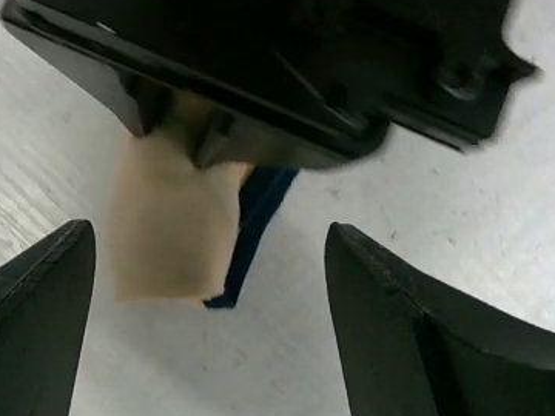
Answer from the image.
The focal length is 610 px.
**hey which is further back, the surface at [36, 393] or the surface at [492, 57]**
The surface at [36, 393]

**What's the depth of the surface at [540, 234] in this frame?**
About 0.215 m

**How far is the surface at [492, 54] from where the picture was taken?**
About 0.080 m

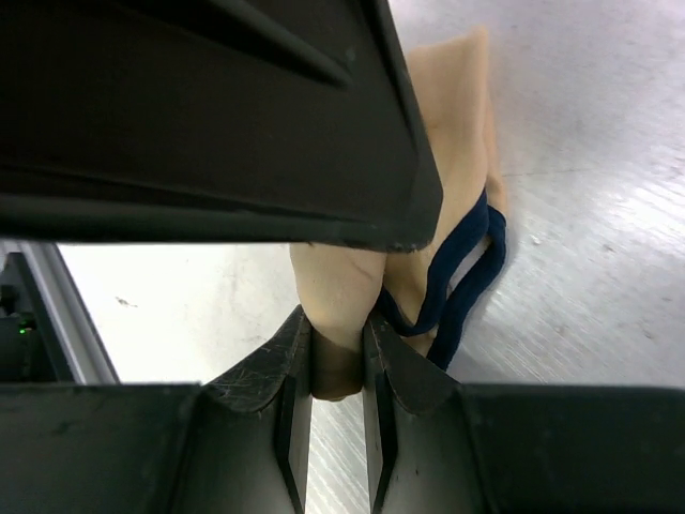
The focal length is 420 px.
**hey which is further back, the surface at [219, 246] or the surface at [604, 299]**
The surface at [219, 246]

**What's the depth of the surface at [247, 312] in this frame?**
About 0.192 m

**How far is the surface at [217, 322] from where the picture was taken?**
About 0.205 m

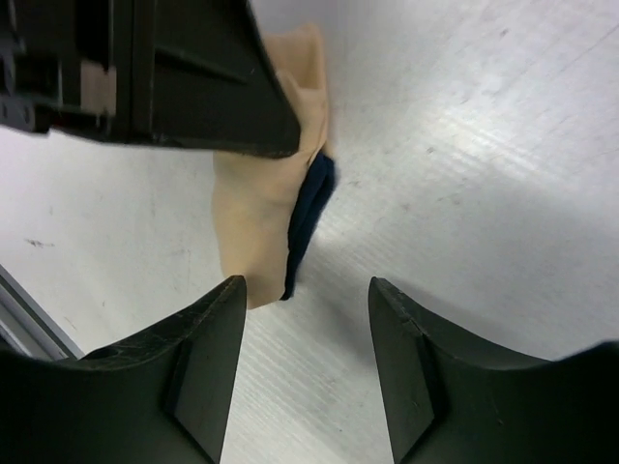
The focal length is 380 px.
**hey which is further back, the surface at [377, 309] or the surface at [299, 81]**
The surface at [299, 81]

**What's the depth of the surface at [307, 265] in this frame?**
About 0.181 m

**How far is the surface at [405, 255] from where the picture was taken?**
About 0.162 m

